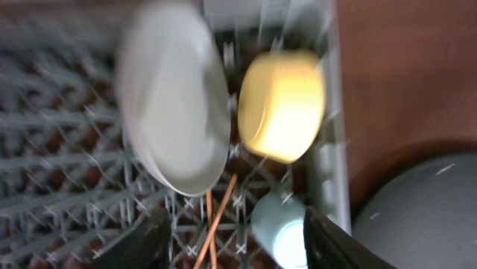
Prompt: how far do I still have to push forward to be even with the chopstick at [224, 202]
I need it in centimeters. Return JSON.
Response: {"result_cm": 18.5}

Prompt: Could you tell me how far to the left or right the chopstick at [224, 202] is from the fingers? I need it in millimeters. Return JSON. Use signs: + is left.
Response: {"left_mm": 19}

